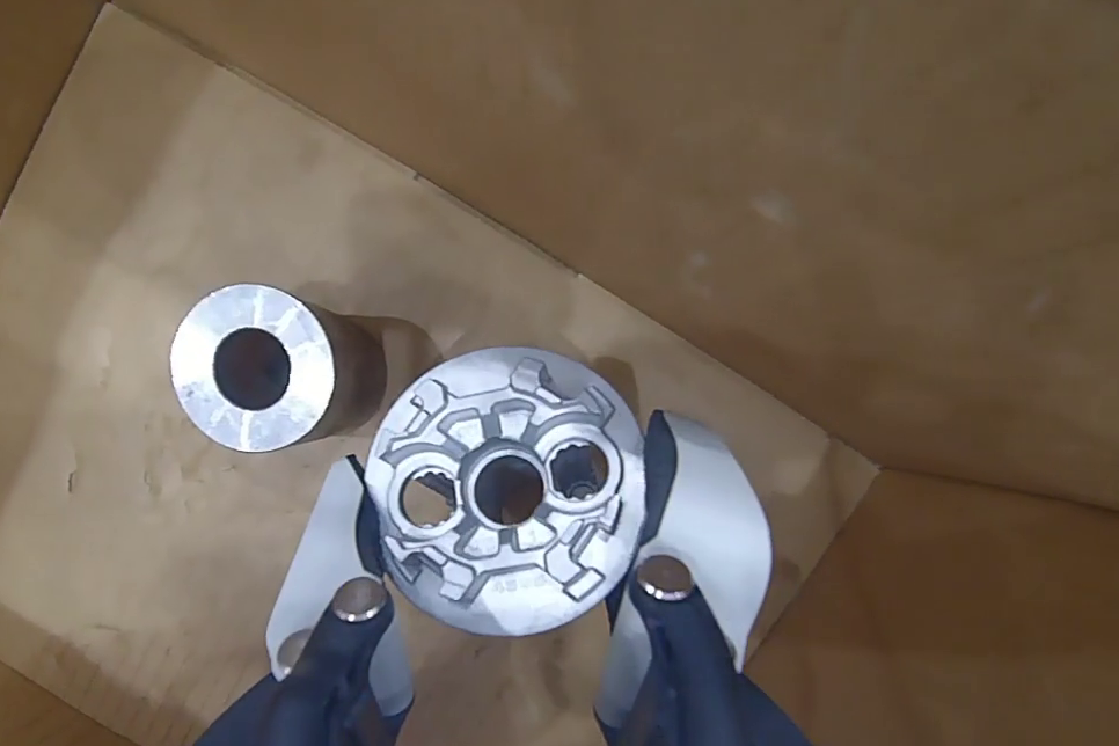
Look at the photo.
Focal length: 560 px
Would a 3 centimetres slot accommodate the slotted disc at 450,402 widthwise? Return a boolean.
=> false
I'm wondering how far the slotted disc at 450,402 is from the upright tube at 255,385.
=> 5.8 centimetres
